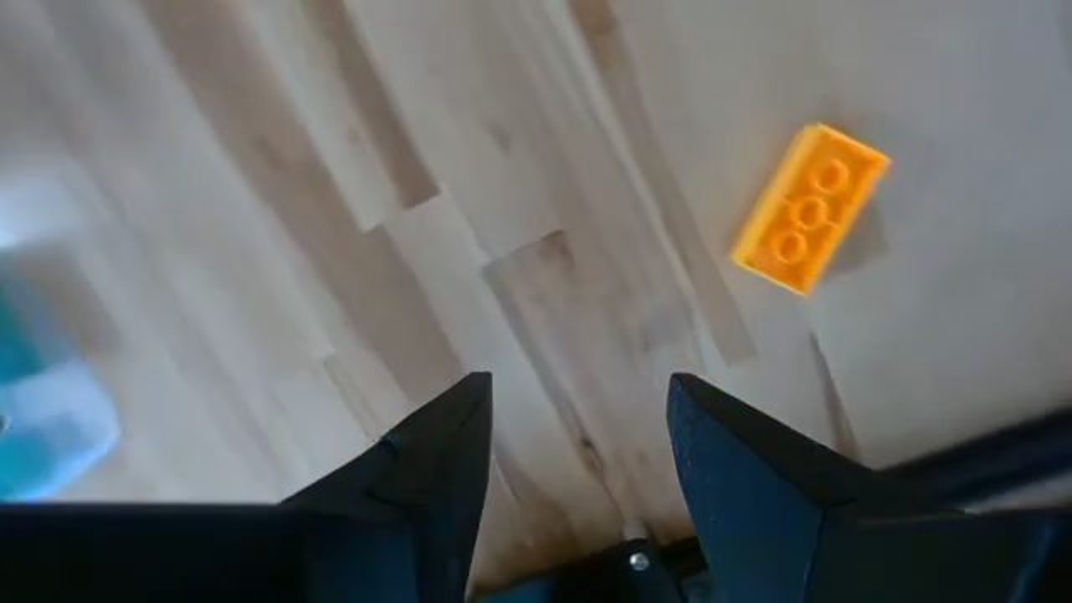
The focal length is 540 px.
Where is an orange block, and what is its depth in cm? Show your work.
Position in the image: (831, 168)
Endpoints: (768, 278), (850, 137)
Apparent span = sqrt((850 - 768)^2 + (278 - 137)^2) = 163 px
True span ≈ 6.4 cm
Distance from the camera = focal length * true span / apparent span = 540 * 6.4 / 163 = 21.2 cm
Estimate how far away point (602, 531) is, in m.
0.297
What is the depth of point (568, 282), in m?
0.264
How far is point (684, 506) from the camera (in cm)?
29.0
